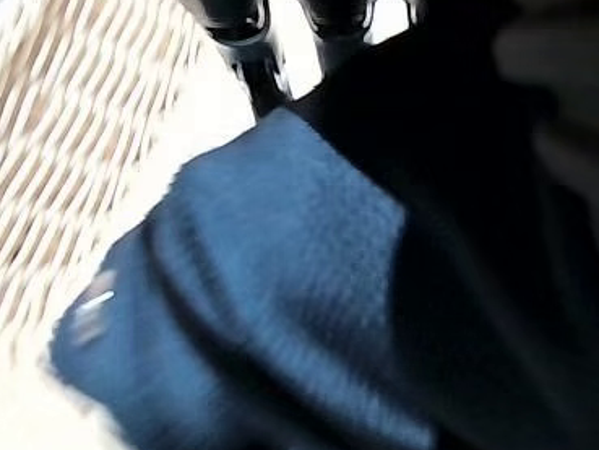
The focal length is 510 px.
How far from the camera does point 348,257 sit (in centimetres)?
8.7

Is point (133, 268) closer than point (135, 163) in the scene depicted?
Yes

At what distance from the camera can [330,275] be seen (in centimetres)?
8.7

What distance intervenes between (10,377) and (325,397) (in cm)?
19.9

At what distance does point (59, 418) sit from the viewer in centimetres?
20.3

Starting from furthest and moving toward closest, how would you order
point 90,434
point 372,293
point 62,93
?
point 62,93, point 90,434, point 372,293

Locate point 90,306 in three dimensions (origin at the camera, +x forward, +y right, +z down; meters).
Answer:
(0.114, -0.044, 0.018)

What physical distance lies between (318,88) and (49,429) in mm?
171

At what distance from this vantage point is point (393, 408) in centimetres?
8.5

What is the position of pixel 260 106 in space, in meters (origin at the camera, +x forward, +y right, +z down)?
(0.139, -0.009, -0.030)

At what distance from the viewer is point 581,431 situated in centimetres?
7.7

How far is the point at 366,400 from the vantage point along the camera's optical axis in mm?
86

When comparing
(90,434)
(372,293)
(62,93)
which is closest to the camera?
(372,293)

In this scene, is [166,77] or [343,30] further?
[166,77]

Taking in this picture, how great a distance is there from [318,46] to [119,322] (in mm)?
74

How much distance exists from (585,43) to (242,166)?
0.061m

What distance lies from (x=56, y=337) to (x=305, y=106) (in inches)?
3.04

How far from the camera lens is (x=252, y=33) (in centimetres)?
11.7

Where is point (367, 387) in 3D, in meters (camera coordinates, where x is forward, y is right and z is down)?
(0.086, 0.012, 0.029)

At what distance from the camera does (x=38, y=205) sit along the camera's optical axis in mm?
253

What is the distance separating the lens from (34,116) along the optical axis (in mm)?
256

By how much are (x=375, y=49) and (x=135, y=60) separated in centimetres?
21.5

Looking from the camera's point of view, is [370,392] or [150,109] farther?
[150,109]
